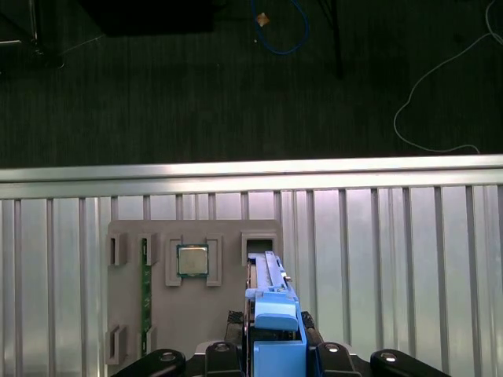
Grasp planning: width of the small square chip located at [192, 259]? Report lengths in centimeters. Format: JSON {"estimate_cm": 3.6}
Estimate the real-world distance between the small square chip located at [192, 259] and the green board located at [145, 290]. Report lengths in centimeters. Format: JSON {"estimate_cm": 6.3}
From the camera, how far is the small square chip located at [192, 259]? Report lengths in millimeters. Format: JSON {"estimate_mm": 355}
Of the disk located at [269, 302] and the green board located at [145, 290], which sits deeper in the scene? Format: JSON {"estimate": "green board"}
